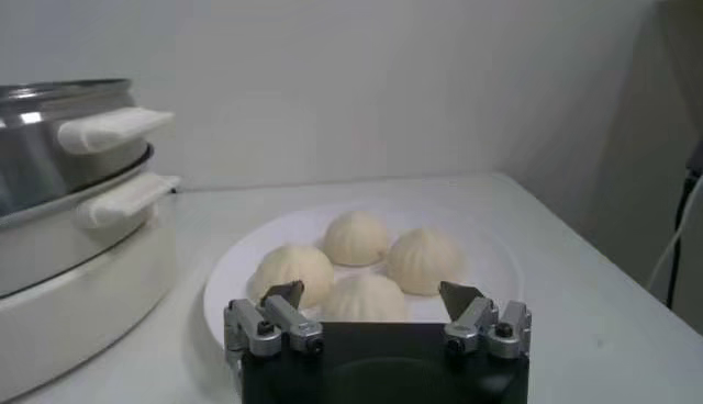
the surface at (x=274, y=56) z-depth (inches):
23.3
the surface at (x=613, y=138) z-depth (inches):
26.0
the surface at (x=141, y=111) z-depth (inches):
12.6
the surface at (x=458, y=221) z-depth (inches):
18.6
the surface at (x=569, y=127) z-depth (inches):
25.6
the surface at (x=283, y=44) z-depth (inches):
23.0
